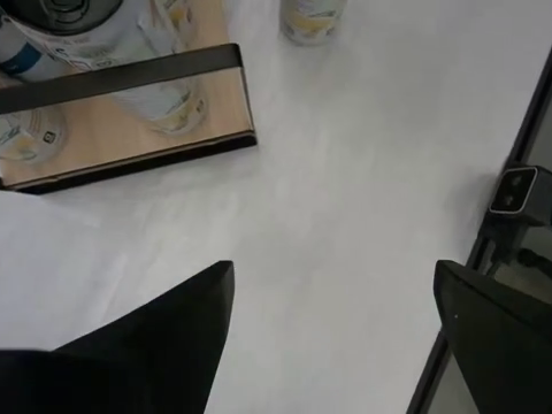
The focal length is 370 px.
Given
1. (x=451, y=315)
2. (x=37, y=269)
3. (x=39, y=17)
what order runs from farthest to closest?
(x=37, y=269) > (x=39, y=17) > (x=451, y=315)

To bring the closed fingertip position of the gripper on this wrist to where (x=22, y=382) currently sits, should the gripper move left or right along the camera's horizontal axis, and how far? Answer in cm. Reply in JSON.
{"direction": "left", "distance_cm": 4.1}

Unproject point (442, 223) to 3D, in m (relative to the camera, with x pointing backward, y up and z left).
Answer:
(-0.349, -0.016, -0.160)

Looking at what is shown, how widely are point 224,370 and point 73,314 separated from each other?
145mm

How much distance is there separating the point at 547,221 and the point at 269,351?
10.57 inches

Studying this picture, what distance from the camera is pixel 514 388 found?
0.07 metres

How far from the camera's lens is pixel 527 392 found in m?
0.07

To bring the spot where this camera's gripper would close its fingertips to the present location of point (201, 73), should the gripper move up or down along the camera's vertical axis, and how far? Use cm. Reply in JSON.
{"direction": "up", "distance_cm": 7.9}

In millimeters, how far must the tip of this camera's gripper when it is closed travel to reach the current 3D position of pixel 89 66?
143

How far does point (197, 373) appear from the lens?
0.08 metres

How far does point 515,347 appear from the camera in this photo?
68 mm

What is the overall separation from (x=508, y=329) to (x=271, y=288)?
11.19 inches

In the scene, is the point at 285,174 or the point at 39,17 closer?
the point at 39,17

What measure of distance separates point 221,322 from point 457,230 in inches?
12.48

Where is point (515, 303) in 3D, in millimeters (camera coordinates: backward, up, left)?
(-73, -20, -49)

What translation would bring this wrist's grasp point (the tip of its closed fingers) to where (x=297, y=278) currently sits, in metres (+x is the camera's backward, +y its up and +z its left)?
(-0.237, -0.047, -0.004)

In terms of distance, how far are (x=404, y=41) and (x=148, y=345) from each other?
37.4 centimetres

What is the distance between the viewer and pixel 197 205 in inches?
13.64

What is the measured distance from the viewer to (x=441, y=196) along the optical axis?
0.35 m

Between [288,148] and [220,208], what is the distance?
84 mm

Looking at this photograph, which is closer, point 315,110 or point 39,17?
point 39,17

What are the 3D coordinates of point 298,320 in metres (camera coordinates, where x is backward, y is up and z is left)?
(-0.344, -0.105, -0.021)

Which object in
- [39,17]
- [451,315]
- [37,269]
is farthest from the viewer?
[37,269]

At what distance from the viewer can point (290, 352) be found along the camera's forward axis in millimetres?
343

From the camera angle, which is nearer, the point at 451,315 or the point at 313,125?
the point at 451,315

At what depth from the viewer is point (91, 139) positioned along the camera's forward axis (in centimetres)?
30.0

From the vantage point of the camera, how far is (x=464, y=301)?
0.09m
